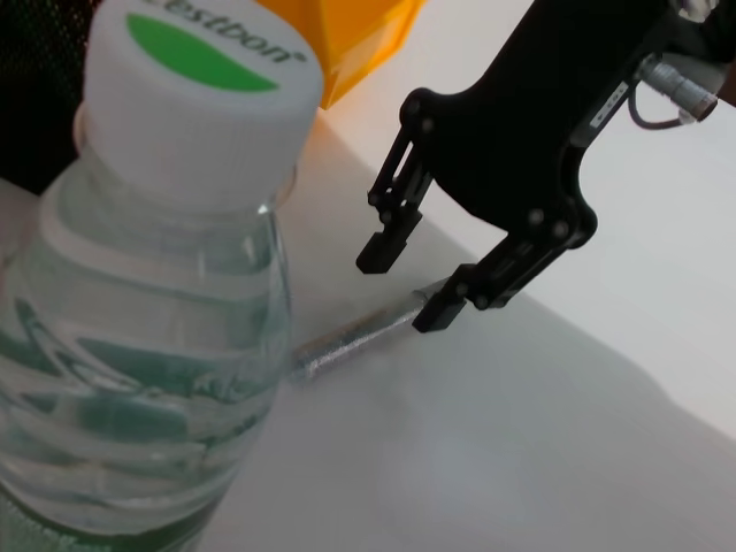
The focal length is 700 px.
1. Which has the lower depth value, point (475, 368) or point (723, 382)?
point (475, 368)
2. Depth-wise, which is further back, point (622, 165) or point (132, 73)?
point (622, 165)
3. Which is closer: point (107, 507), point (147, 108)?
point (147, 108)
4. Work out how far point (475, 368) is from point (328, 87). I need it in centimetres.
15.6 cm
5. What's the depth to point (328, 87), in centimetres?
35.2 cm
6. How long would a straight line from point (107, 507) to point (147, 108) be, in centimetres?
8.2 cm
